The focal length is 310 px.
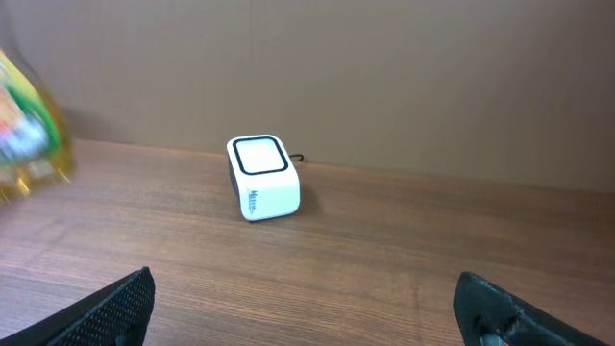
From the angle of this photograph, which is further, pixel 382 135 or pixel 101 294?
pixel 382 135

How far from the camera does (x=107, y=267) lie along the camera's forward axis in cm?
35.5

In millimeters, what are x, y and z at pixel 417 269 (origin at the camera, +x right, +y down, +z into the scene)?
(136, 117, 374)

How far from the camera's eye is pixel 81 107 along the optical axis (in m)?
0.683

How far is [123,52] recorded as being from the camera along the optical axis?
2.002 feet

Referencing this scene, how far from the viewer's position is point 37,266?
0.352 meters

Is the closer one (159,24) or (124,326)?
(124,326)

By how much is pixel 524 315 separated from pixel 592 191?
704 millimetres

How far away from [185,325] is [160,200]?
9.89 inches

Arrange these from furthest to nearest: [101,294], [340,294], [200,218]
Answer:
[200,218]
[340,294]
[101,294]

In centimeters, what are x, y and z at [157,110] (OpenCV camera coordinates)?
(-31.0, -13.2, 65.4)

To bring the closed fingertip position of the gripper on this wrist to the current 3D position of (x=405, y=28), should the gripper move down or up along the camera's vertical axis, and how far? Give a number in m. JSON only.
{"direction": "up", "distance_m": 0.271}

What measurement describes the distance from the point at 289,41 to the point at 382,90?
0.614ft

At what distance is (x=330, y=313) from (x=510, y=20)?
0.507m

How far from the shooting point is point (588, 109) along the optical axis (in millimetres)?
514

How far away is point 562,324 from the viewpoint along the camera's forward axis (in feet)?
0.208

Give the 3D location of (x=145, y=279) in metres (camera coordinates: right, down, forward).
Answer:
(-0.046, 0.031, 0.090)

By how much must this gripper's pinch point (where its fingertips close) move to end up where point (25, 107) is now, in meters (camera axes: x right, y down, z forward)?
(-0.176, -0.076, 0.100)

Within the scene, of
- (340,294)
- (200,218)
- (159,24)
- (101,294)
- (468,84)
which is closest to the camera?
(101,294)

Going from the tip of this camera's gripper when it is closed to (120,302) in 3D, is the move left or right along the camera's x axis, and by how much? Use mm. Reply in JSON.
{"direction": "left", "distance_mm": 46}

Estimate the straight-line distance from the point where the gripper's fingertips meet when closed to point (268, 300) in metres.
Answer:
0.252

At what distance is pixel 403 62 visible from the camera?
0.532 metres

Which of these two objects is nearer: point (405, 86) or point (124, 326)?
point (124, 326)

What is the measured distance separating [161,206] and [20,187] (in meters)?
0.279

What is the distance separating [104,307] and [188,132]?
2.086ft

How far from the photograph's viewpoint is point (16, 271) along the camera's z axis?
0.345 meters

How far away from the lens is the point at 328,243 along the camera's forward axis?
0.413 m
